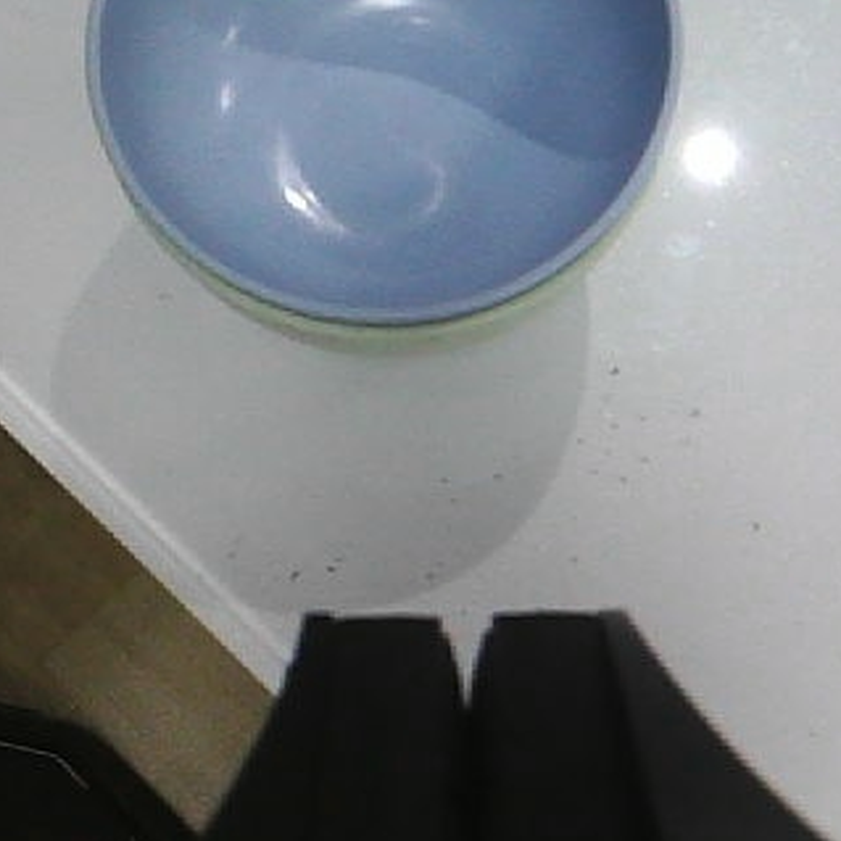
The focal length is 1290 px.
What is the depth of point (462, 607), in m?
0.319
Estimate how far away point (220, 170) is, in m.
0.329
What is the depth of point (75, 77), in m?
0.376
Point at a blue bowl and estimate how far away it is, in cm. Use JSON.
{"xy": [383, 22], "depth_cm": 34.8}
